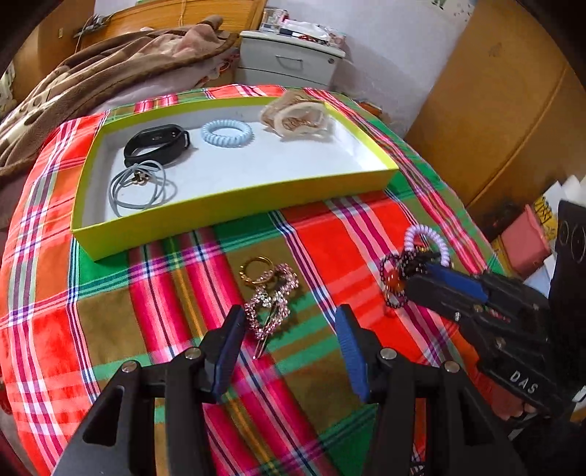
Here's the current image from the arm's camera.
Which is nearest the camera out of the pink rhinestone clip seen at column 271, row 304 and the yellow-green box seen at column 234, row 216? The pink rhinestone clip
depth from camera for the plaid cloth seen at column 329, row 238 16.5 centimetres
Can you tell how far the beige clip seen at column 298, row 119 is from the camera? 21.8 centimetres
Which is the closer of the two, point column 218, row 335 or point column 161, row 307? Point column 218, row 335
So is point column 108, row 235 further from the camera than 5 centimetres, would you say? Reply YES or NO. YES
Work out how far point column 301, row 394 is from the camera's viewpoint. 10.6 centimetres
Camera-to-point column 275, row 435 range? 9.0 centimetres
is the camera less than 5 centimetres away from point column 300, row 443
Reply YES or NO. NO
